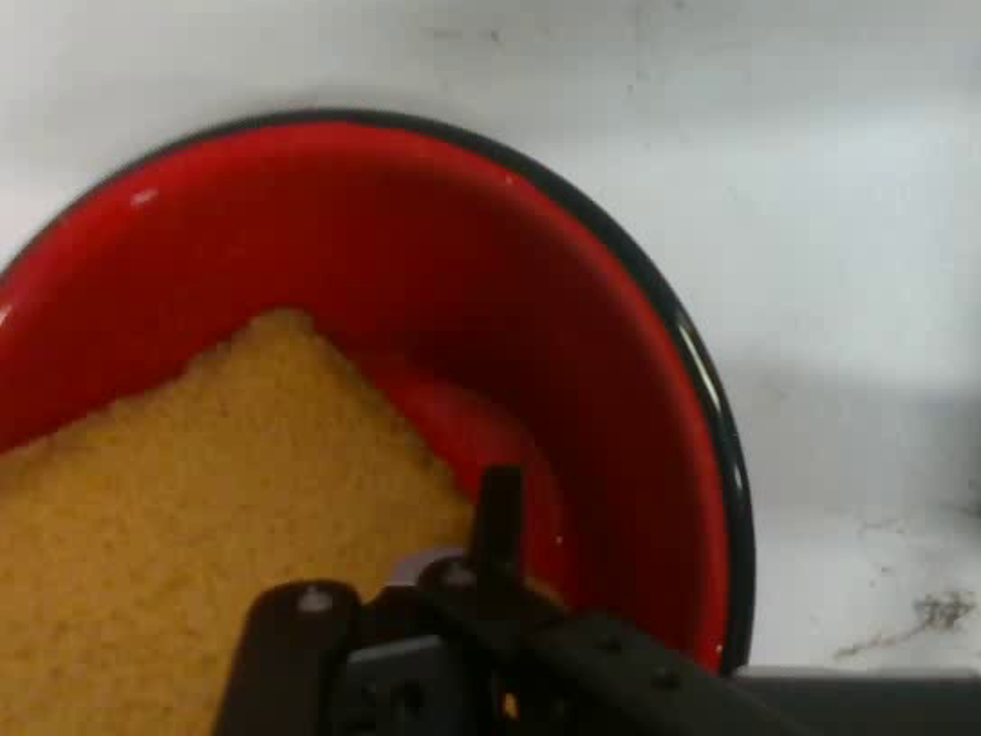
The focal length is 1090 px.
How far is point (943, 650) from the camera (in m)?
0.22
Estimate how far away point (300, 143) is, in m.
0.20
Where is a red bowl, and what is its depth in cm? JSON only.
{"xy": [479, 288], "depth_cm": 21.4}
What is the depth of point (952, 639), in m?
0.22
